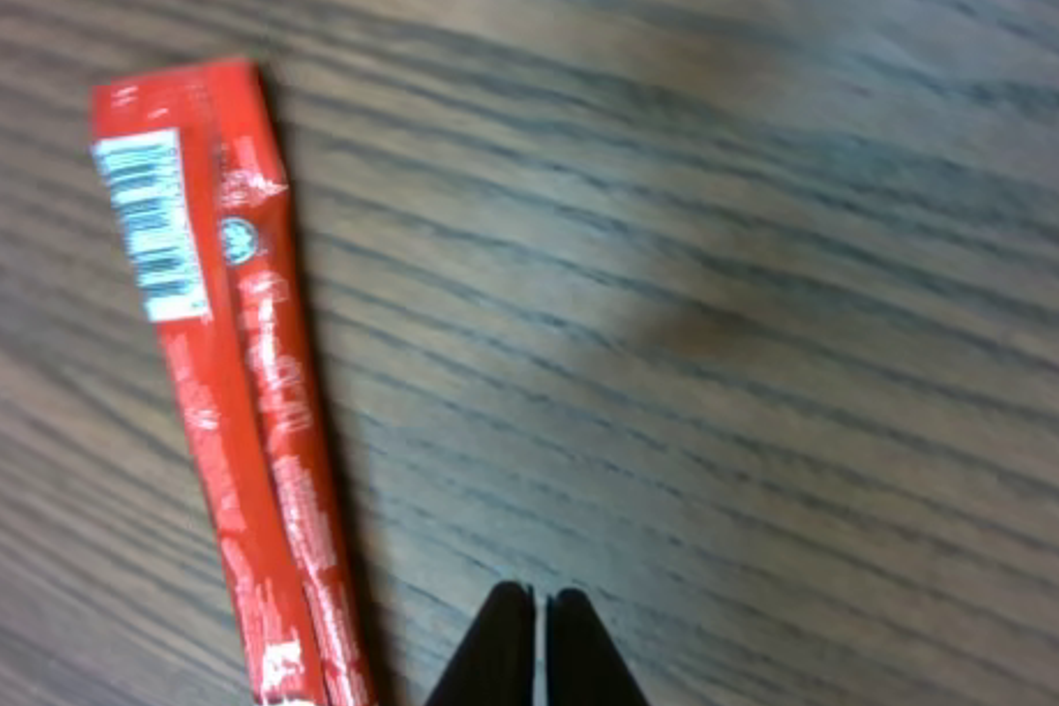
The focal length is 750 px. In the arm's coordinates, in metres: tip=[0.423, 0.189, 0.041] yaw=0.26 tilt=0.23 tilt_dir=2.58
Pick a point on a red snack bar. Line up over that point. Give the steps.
Red snack bar: pixel (181, 125)
Going straight down, the gripper lands at: (586, 473)
Gap right in the image ≈ -0.069 m
Gap up in the image ≈ 0.062 m
Image right, in the arm's axes = (cos(yaw), sin(yaw)) = (cos(0.26), sin(0.26)) = (0.966, 0.257)
Image up, in the arm's axes = (-sin(yaw), cos(yaw)) = (-0.257, 0.966)
Move = gap right × image right + gap up × image up = -0.069 × (0.966, 0.257) + 0.062 × (-0.257, 0.966) = (-0.083, 0.042) m
New position = tip + move = (0.423, 0.189) + (-0.083, 0.042) = (0.340, 0.231) m
Distance to move = √((-0.083)² + 0.042²) = 0.093 m
Lined up before the move (within 0.02 m)? 0.093 ≥ 0.02, so no
